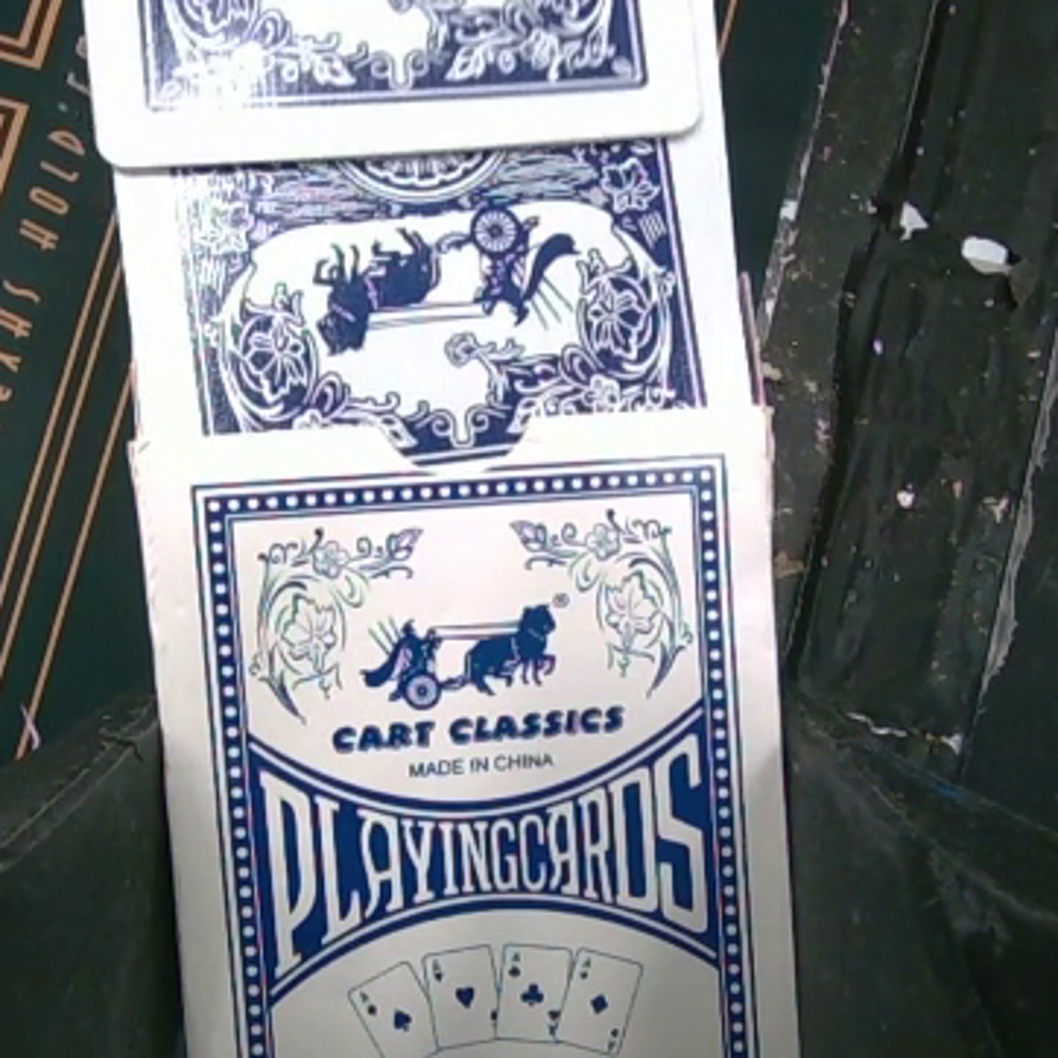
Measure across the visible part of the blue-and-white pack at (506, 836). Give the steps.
Physical size ~ 6.2 cm
Edges: (175, 854), (782, 822)
Size in pixels = sqrt((782 - 175)**2 + (854 - 822)**2) = 608 px
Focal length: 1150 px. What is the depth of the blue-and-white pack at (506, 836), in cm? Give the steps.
Depth = focal length * physical size / size in pixels = 1150 * 6.2 / 608 = 11.7 cm
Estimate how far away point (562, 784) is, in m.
0.104
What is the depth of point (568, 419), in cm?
11.8
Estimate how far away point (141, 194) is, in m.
0.117
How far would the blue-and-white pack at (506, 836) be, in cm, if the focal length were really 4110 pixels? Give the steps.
Depth = focal length * physical size / size in pixels = 4110 * 6.2 / 608 = 41.9 cm
